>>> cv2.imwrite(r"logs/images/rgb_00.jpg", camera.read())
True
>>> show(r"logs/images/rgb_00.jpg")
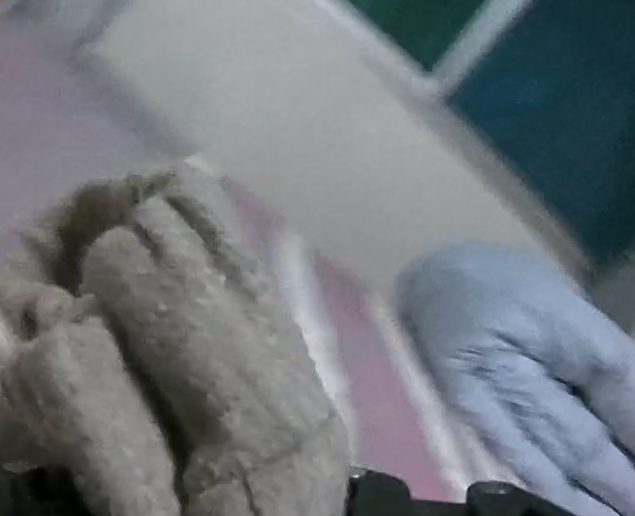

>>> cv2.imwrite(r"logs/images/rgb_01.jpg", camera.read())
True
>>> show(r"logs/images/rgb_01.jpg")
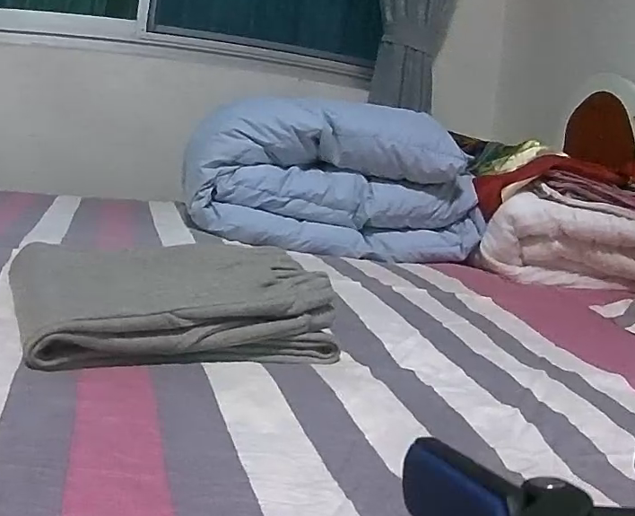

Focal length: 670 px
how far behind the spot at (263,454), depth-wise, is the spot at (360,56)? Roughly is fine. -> 175 cm.
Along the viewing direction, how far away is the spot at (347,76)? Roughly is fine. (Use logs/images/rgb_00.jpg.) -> 167 cm.
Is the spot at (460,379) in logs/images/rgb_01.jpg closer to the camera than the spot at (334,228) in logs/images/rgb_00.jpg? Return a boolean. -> True
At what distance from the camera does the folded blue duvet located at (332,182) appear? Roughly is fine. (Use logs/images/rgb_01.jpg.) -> 117 cm.
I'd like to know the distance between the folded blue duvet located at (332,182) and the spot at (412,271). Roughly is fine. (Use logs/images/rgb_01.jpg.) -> 21 cm.
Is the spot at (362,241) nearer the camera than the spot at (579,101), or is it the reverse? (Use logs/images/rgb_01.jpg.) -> The spot at (362,241).
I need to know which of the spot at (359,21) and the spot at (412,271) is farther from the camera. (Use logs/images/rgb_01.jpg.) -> The spot at (359,21).
